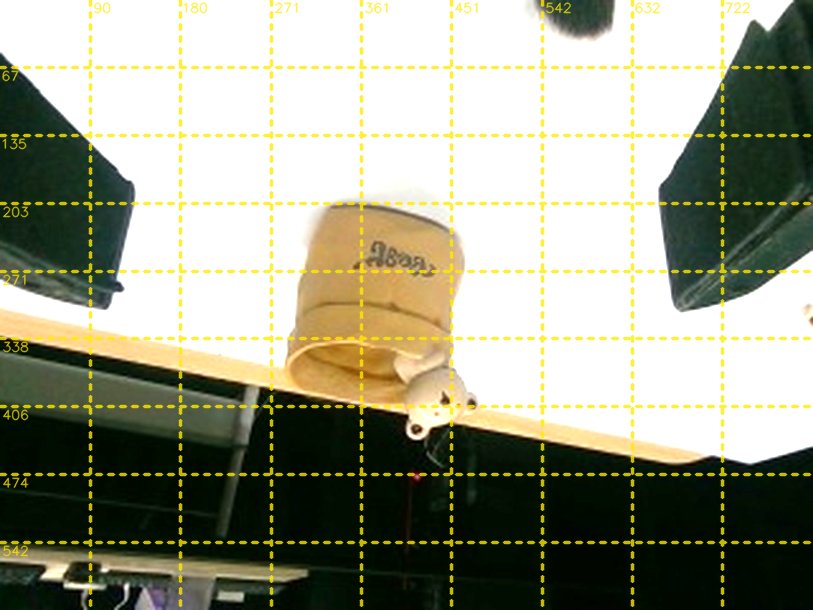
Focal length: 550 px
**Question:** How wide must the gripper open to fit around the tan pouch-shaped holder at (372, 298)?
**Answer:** 71 mm

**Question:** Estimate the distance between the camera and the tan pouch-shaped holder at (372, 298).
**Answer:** 240 mm

